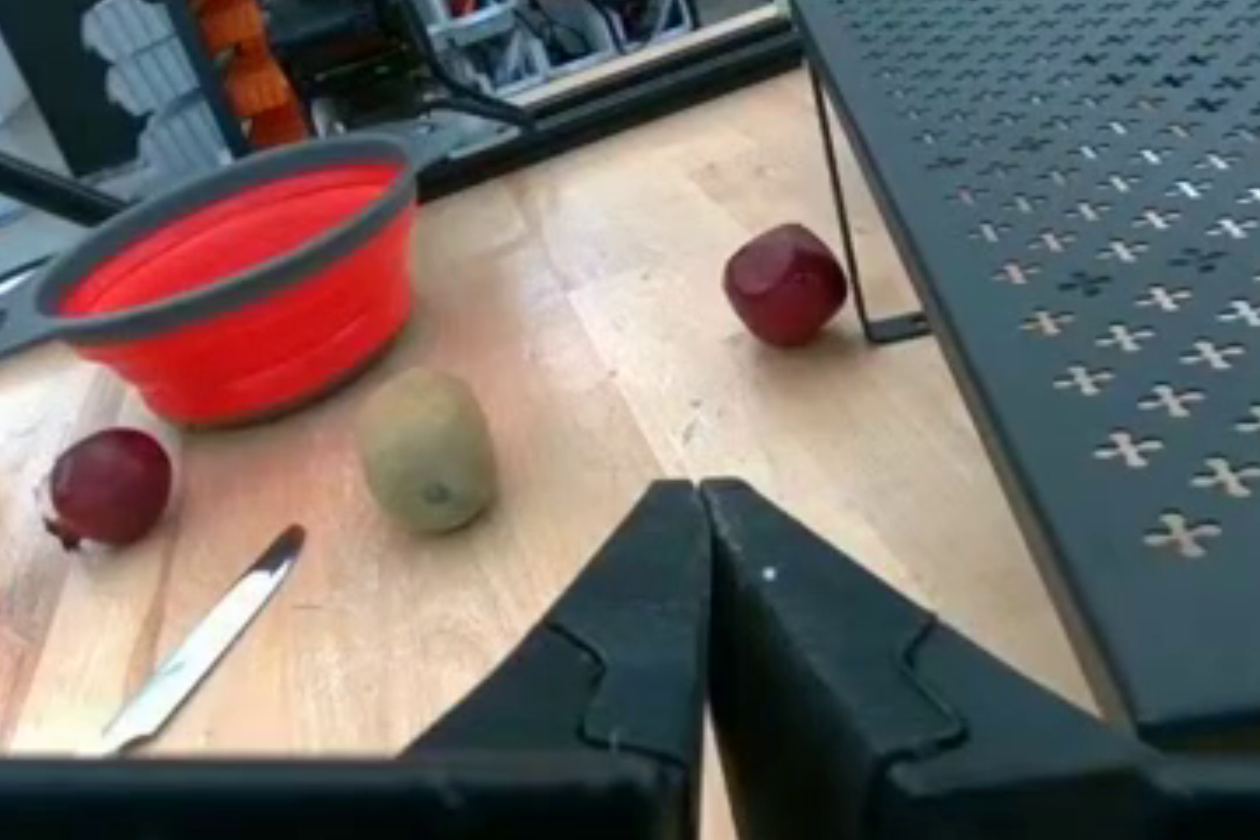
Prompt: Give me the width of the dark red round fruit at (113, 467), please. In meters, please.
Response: 0.047 meters.

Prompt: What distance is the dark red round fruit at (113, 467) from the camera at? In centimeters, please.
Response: 45.4 centimeters.

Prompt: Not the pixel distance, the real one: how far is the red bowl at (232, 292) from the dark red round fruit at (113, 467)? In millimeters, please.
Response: 85 millimeters.

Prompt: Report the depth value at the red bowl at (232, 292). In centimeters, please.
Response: 46.3 centimeters.

